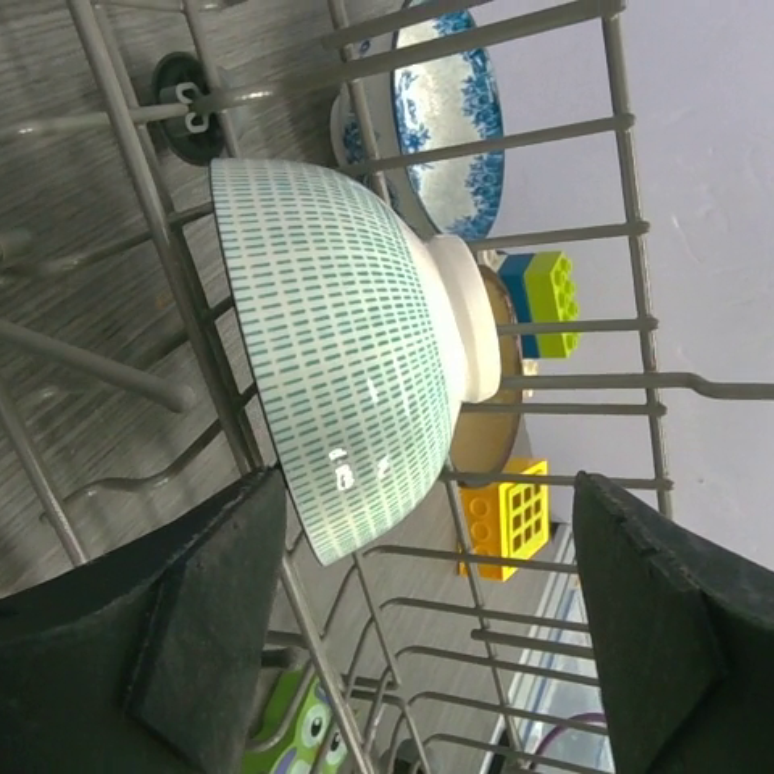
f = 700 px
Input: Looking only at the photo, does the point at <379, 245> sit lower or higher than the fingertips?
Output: Higher.
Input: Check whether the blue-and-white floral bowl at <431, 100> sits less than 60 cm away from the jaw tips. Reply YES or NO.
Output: YES.
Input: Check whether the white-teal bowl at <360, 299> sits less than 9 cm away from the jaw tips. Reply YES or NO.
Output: YES.
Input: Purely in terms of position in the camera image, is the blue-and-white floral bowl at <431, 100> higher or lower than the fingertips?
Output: Higher.
